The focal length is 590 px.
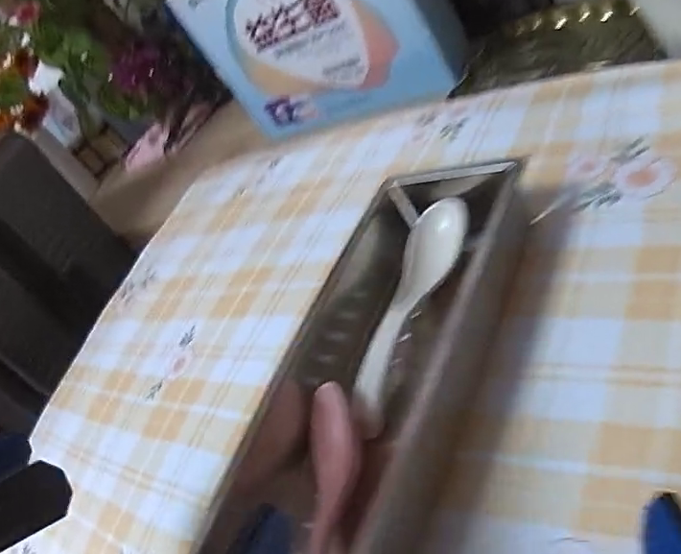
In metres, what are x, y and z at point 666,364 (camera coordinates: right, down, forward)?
(0.138, 0.035, 0.223)

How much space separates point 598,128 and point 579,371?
0.647 ft

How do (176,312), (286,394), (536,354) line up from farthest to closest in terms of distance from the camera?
(176,312) > (286,394) > (536,354)

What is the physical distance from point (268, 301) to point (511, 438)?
0.229 metres

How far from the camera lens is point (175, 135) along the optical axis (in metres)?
1.015

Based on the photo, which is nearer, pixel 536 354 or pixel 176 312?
pixel 536 354

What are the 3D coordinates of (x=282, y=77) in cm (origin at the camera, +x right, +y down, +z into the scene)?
(-7.3, -22.9, 65.7)

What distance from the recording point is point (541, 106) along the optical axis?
1.371 ft

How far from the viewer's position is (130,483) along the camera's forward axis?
377 mm

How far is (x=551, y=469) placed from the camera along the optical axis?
22.1 cm

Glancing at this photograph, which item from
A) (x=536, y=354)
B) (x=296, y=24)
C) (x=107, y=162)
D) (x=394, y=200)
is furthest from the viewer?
(x=107, y=162)

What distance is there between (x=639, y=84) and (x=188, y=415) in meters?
0.390

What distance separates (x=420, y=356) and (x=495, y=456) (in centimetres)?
7.9

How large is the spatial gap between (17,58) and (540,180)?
106.2cm

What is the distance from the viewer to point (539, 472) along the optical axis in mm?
223

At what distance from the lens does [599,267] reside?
0.923ft

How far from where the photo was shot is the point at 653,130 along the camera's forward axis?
0.335 metres

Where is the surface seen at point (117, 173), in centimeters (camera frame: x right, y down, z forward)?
(-47.8, -22.7, 118.9)

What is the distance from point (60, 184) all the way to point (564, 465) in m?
0.811

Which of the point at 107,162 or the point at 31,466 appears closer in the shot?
the point at 31,466

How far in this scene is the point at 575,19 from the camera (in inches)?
22.44

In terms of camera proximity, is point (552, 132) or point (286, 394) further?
point (552, 132)

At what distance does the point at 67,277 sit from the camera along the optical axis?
80.4 cm
